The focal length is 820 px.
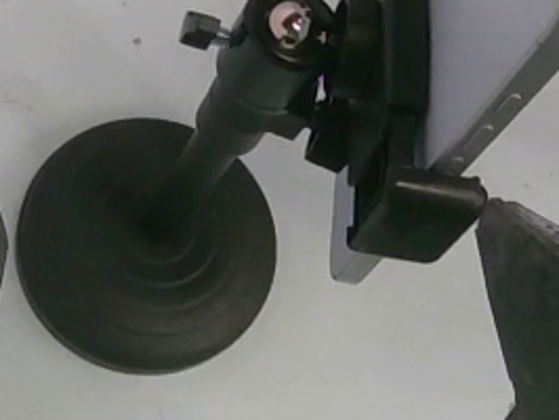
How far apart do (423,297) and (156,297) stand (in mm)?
132

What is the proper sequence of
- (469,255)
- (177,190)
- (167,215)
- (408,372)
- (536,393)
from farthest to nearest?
(469,255), (408,372), (167,215), (177,190), (536,393)

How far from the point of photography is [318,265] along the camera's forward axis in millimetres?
387

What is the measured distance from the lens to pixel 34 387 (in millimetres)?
327

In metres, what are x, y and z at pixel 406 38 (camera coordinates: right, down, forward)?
(0.032, -0.043, 0.203)

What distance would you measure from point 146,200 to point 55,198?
1.51 inches

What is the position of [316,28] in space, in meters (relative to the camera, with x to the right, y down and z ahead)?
(0.010, -0.048, 0.214)

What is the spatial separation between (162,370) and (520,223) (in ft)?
0.766

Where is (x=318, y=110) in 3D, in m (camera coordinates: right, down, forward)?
(0.011, -0.028, 0.229)

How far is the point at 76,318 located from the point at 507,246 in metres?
0.230

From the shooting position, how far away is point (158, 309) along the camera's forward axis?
1.119ft

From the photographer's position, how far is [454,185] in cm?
18.8

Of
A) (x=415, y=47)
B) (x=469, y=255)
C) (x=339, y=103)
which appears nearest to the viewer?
(x=415, y=47)

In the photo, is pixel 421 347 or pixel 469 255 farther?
pixel 469 255

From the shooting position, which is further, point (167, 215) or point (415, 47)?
point (167, 215)

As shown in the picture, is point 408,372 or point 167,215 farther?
point 408,372

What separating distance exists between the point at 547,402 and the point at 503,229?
29mm

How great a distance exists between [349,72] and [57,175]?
0.597 ft

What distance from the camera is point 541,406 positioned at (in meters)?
0.124

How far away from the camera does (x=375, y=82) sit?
8.10 inches

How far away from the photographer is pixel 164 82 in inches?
15.60

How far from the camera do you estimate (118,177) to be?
35.8cm

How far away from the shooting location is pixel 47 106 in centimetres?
37.1
